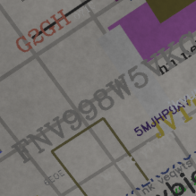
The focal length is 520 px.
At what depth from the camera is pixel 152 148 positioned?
28.4cm

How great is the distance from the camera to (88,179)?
0.951ft

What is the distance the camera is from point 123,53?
0.886ft

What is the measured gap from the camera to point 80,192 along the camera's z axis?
0.29 m

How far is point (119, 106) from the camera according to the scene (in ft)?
0.91

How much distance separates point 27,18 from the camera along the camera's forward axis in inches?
10.50

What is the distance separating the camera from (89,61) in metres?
0.27
